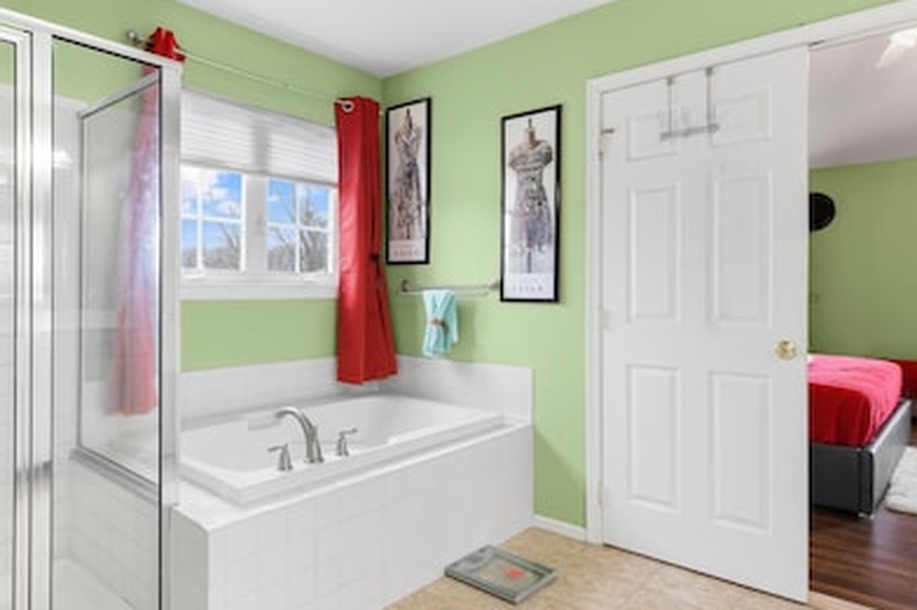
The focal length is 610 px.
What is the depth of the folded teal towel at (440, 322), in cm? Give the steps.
Opposite edges: (439, 289), (439, 357)
Physical size ≈ 36.0 cm
Size in the image = 357 − 289 = 68 px
Depth = focal length × physical size / size in the image = 610 × 36.0 / 68 = 322.9 cm
